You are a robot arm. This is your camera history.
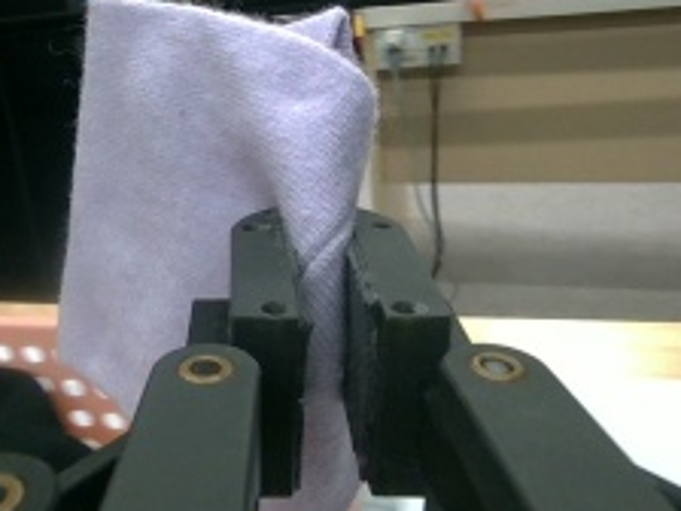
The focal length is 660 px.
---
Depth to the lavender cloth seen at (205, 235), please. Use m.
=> ~0.12 m
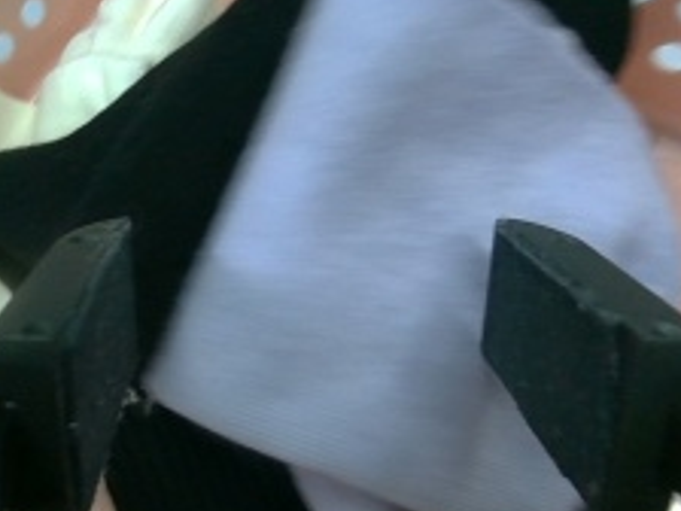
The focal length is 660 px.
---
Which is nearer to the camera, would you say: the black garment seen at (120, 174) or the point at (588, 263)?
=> the point at (588, 263)
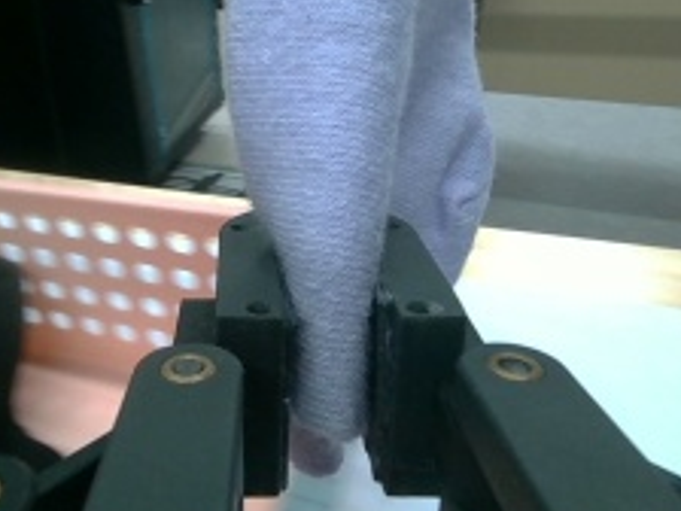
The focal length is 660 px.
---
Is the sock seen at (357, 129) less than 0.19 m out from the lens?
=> yes
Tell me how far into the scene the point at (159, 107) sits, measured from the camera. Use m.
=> ~1.61 m
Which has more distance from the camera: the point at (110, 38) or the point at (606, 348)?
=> the point at (110, 38)
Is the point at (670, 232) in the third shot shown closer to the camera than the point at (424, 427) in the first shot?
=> no
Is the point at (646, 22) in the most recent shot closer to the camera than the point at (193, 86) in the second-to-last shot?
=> no
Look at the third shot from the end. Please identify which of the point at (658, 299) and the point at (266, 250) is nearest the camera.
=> the point at (266, 250)
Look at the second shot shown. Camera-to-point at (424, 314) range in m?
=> ~0.11 m
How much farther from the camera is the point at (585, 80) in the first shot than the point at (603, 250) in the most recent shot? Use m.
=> 0.97 m
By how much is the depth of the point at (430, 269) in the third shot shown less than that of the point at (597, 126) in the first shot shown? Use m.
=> 1.30 m
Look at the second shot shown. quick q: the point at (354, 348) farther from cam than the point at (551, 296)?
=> yes
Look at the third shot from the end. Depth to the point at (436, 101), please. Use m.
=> ~1.39 m
